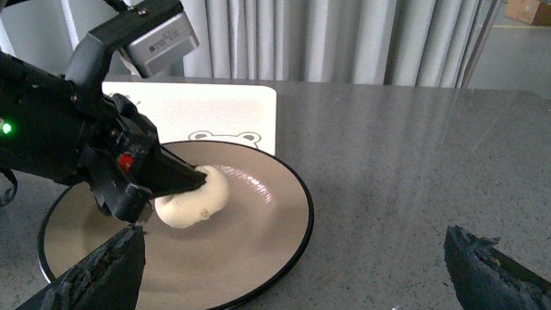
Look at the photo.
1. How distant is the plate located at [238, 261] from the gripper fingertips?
20.1 cm.
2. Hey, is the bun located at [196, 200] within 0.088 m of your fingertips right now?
Nope.
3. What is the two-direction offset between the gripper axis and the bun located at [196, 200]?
Left 5.8 cm, then down 11.4 cm.
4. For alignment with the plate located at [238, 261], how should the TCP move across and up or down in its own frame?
Left 2.4 cm, then down 14.9 cm.
